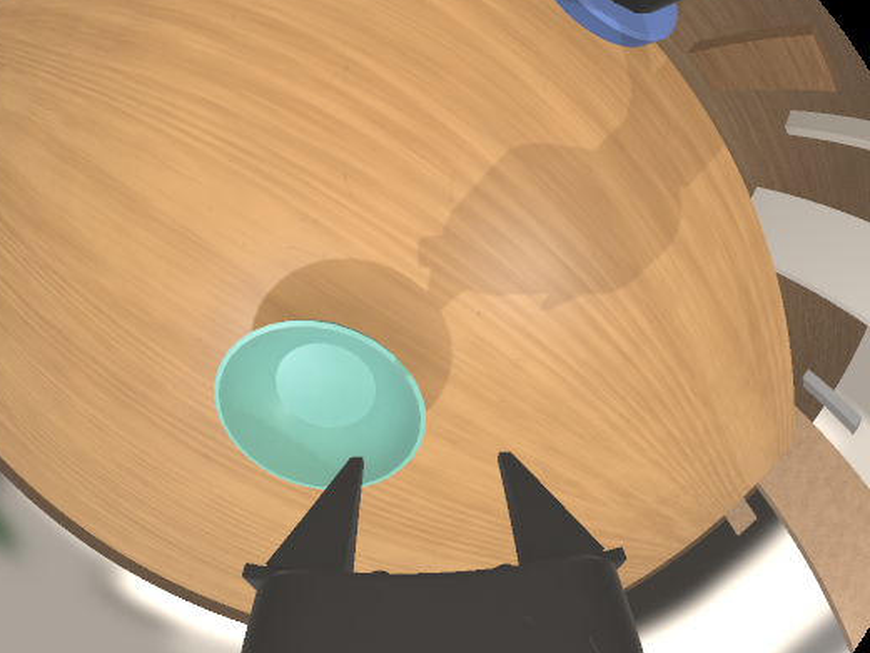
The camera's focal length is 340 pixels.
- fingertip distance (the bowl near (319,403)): 10 cm
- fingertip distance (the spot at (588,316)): 14 cm
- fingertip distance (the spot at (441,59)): 19 cm
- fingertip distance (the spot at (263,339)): 11 cm
